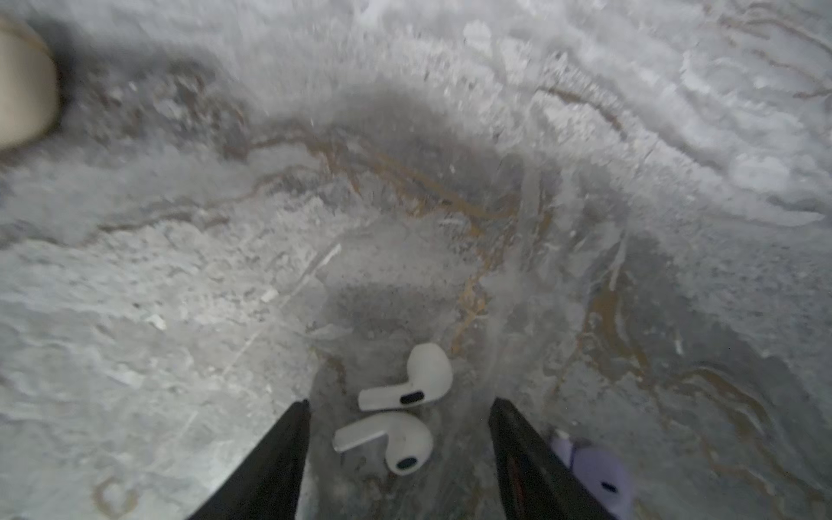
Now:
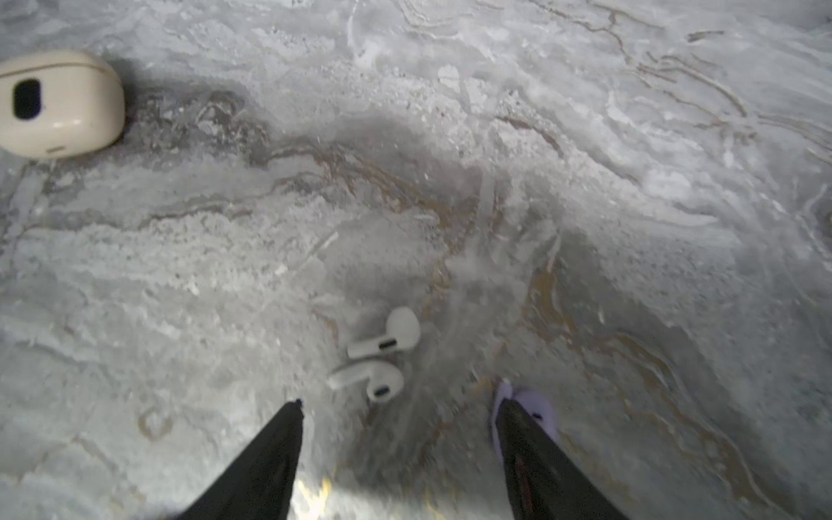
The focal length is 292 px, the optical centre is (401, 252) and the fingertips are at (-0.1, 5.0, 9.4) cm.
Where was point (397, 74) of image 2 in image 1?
[411, 34]
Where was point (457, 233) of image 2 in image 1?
[494, 242]
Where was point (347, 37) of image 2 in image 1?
out of view
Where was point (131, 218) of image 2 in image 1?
[74, 231]
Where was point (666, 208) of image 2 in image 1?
[759, 204]
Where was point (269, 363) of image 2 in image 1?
[259, 416]
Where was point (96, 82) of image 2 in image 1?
[14, 52]
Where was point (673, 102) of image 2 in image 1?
[766, 65]
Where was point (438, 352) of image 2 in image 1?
[473, 397]
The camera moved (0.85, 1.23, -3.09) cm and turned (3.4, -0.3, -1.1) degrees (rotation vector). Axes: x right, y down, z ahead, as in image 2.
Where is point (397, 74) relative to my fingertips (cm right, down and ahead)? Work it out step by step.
Match in image 1: (411, 34)
Lens distortion: small
Corrected for the turn = (411, 34) rotated by (-3.4, 0.3, 1.1) degrees = (416, 60)
Disparity in x = 416 - 397 = 19 px
Pixels from centre = 416 - 401 = 15 px
Depth = (focal length × move right - pixels from centre × move ahead) / disparity = (292 × 0.85 - 15 × (-3.09)) / 19 = (248.2 - (-46.35)) / 19 = 294.55 / 19 = 15.5 cm
Right of the camera ≈ -0.2 cm
Down from the camera ≈ -8.9 cm
From the fingertips = (right, down, depth) - fingertips = (-0.2, -8.9, 15.5) - (-0.1, 5.0, 9.4) = (-0.1, -13.9, 6.1) cm
Between the fingers? no
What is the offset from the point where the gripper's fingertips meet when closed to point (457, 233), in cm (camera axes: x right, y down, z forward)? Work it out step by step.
Match in image 1: (494, 242)
Lens distortion: small
Corrected for the turn = (494, 242) rotated by (-3.4, 0.3, 1.1) degrees = (496, 261)
Disparity in x = 496 - 457 = 39 px
Pixels from centre = 496 - 401 = 95 px
Depth = (focal length × move right - pixels from centre × move ahead) / disparity = (292 × 0.85 - 95 × (-3.09)) / 39 = (248.2 - (-293.55)) / 39 = 541.75 / 39 = 13.9 cm
Right of the camera = (x - centre x) × depth / focal length = (457 - 401) × 13.9 / 292 = 2.7 cm
Down from the camera = (y - centre y) × depth / focal length = (233 - 252) × 13.9 / 292 = -0.9 cm
From the fingertips = (right, down, depth) - fingertips = (2.7, -0.9, 13.9) - (-0.1, 5.0, 9.4) = (2.8, -5.9, 4.5) cm
Between the fingers? no
